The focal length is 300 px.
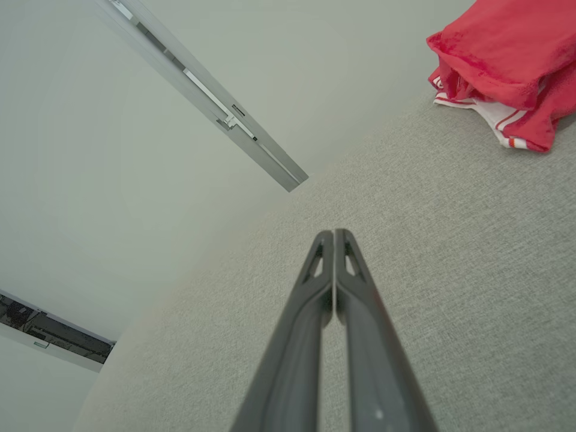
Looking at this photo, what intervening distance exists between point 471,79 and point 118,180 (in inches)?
33.85

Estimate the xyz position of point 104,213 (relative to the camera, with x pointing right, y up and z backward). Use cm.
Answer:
(-52.0, 0.6, -90.6)

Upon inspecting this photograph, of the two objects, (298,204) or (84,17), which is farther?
(84,17)

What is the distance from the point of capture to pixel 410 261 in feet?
0.702

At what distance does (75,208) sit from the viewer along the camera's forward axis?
89.6cm

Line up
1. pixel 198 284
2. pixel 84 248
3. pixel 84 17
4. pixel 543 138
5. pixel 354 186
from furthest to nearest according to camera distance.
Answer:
pixel 84 248 > pixel 84 17 > pixel 198 284 > pixel 354 186 > pixel 543 138

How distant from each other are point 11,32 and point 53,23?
9.8 centimetres

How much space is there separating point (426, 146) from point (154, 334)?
1.568 feet

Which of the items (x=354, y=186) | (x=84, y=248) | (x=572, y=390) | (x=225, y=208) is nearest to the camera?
(x=572, y=390)

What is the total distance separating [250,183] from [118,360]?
0.490 metres

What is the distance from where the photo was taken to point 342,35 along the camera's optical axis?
62.7 centimetres

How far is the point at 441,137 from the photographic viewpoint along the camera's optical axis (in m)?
0.281

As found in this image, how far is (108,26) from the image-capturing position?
2.108 ft

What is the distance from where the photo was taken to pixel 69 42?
2.172 ft

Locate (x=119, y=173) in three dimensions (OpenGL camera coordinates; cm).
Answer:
(-44.0, 11.3, -83.2)

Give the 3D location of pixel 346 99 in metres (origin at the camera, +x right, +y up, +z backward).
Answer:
(0.141, 0.280, -0.701)

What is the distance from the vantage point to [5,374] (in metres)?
0.841

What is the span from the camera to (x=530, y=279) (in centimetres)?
14.9

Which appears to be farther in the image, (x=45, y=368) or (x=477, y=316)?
(x=45, y=368)

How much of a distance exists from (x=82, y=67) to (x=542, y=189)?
2.825 feet

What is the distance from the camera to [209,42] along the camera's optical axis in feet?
2.132

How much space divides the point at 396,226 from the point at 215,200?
696 mm

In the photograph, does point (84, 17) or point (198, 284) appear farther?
point (84, 17)
